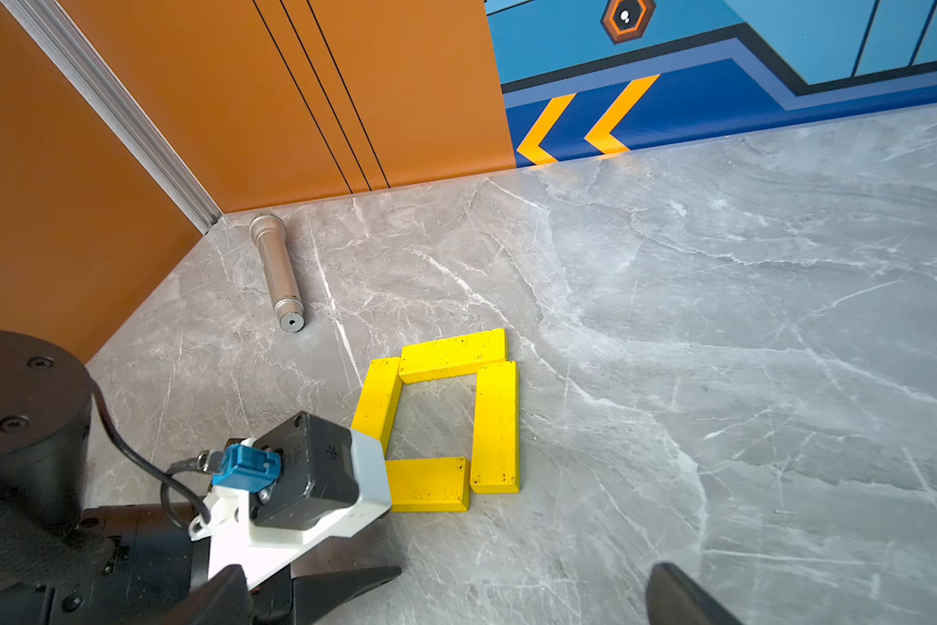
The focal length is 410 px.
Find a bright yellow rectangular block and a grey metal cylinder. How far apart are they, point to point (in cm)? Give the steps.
Bright yellow rectangular block: pixel (498, 386), depth ≈ 29.7 cm
Grey metal cylinder: pixel (268, 233), depth ≈ 53.9 cm
Difference across the image ≈ 32.3 cm
Depth difference = 53.9 - 29.7 = 24.2 cm
Distance = √(difference across the image² + depth difference²) = √(32.3² + 24.2²) = 40.4 cm
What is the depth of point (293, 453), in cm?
15.7
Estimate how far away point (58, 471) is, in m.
0.13
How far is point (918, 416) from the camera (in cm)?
21.4
